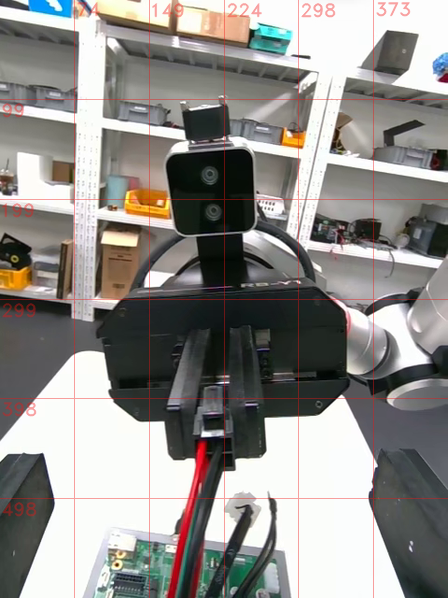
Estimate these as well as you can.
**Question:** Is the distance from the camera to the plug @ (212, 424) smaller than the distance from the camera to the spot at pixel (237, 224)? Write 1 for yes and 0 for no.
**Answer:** 1

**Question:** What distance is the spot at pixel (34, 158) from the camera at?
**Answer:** 7.9 ft

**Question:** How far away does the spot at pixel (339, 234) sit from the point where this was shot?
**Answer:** 8.6 ft

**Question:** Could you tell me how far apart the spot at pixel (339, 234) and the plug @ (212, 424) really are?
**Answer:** 8.8 ft

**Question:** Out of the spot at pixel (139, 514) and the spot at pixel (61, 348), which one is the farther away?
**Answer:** the spot at pixel (61, 348)

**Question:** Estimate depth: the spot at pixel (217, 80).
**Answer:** 8.2 ft

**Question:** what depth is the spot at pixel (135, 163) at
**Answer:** 8.9 ft

